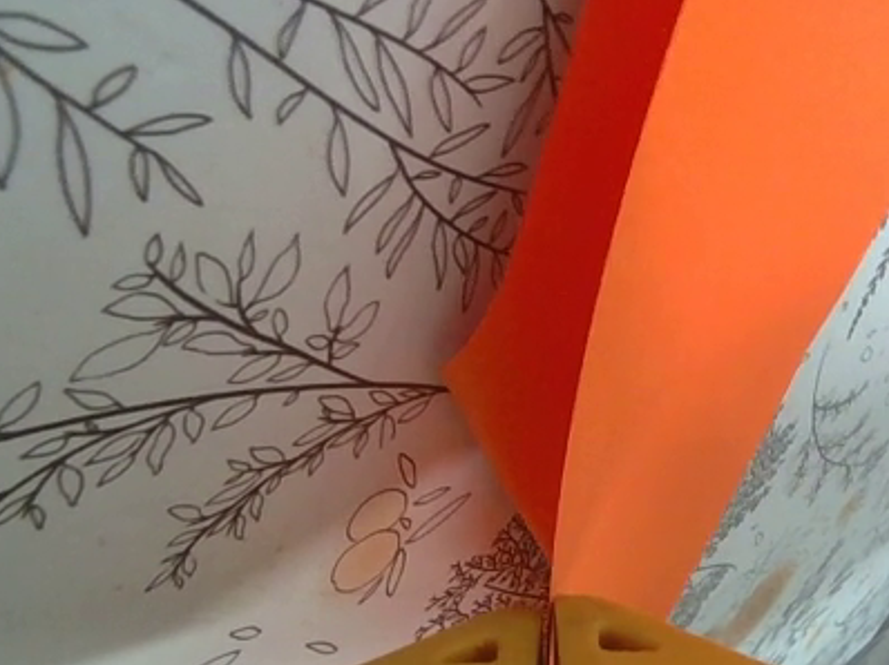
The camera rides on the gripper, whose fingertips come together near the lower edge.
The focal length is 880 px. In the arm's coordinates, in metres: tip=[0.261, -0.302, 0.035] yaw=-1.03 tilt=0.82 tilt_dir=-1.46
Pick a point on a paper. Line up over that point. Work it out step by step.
Paper: pixel (809, 117)
Where the gripper would land: (401, 504)
Gap right in the image ≈ 0.071 m
Gap up in the image ≈ 0.025 m
Image right, in the arm's axes = (cos(yaw), sin(yaw)) = (cos(-1.03), sin(-1.03)) = (0.515, -0.857)
Image up, in the arm's axes = (-sin(yaw), cos(yaw)) = (0.857, 0.515)
Move = gap right × image right + gap up × image up = 0.071 × (0.515, -0.857) + 0.025 × (0.857, 0.515) = (0.058, -0.048) m
Goal = tip + move = (0.261, -0.302) + (0.058, -0.048) = (0.319, -0.350) m
Length of the move = √(0.058² + (-0.048)²) = 0.075 m
Lined up before the move (within 0.02 m)? 0.075 ≥ 0.02, so no
